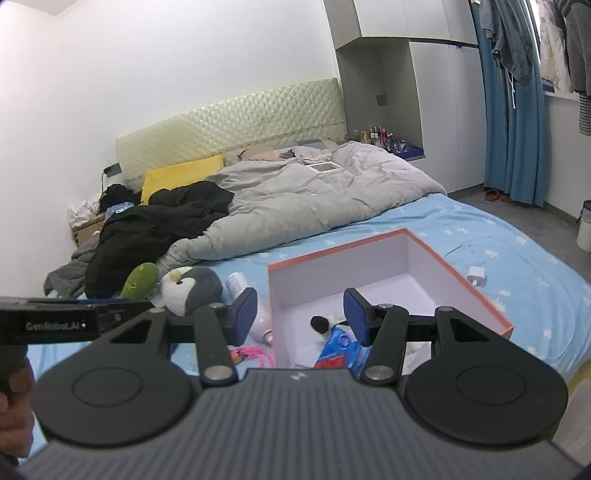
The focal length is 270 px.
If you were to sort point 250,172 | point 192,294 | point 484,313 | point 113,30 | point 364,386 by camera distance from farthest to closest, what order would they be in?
1. point 113,30
2. point 250,172
3. point 192,294
4. point 484,313
5. point 364,386

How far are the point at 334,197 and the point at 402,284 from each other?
0.413 metres

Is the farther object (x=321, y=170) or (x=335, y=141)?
(x=335, y=141)

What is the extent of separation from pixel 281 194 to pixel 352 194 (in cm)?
25.6

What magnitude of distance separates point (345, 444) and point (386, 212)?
892 millimetres

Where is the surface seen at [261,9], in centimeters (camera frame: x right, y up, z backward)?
(-30.1, 171.0, -162.9)

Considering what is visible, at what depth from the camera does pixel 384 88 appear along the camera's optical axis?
6.453ft

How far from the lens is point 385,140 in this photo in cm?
195.7

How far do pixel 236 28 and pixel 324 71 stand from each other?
0.781 m

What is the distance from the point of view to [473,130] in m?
1.812

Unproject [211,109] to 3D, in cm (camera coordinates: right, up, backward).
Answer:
(-65.2, 87.7, -182.4)

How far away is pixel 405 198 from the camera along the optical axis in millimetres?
917

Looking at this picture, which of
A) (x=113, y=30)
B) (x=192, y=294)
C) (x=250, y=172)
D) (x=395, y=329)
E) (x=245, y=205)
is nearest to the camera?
(x=395, y=329)

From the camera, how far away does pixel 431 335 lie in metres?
0.082

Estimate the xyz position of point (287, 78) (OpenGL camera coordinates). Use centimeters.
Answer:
(-9.7, 115.2, -188.8)

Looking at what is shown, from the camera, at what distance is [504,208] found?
5.756 feet

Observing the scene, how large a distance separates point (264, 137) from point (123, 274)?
151.1 centimetres

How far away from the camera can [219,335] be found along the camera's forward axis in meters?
0.074

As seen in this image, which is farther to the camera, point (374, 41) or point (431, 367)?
point (374, 41)

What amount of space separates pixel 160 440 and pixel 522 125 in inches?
91.57

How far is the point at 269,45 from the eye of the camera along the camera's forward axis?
176.7cm

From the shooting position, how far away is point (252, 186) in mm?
1186

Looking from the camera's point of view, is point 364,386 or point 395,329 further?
point 395,329
